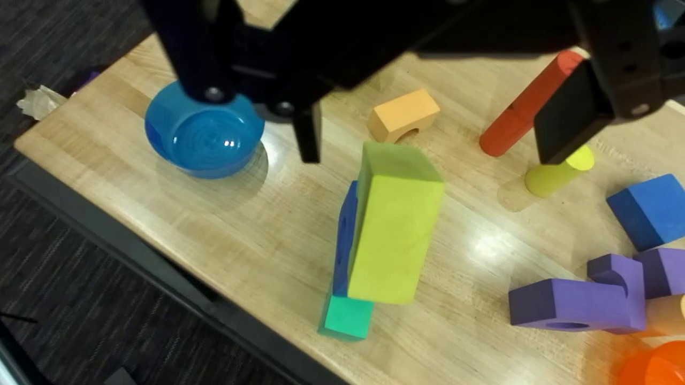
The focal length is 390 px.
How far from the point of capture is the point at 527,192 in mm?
443

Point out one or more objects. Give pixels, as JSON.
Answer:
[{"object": "yellow triangular block", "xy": [396, 237]}, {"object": "tan arch", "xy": [409, 109]}]
